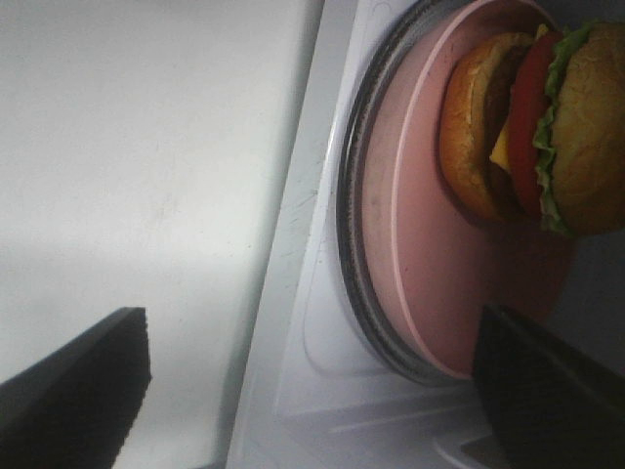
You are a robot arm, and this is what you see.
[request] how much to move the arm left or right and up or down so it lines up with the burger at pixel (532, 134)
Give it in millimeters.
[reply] Relative to where the gripper currently aims, the burger at pixel (532, 134) lies 100 mm to the right and 28 mm up.
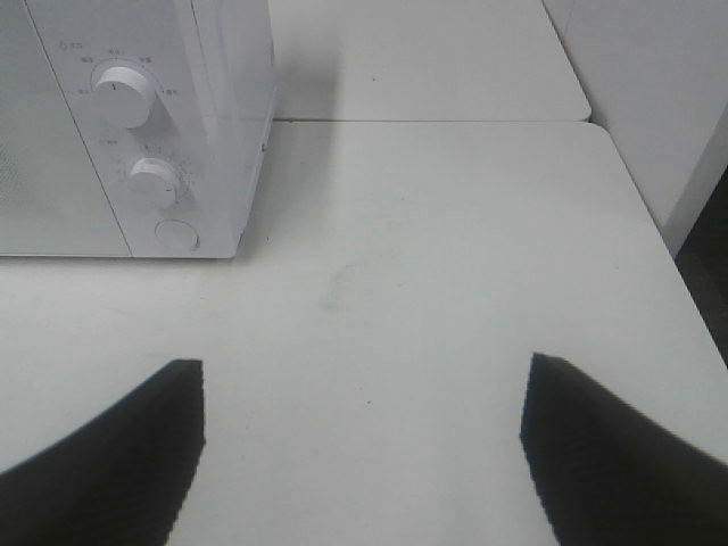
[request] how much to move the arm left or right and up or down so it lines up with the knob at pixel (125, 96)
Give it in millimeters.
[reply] Relative to where the gripper currently aims, the knob at pixel (125, 96) lies 150 mm to the left and 33 mm up.
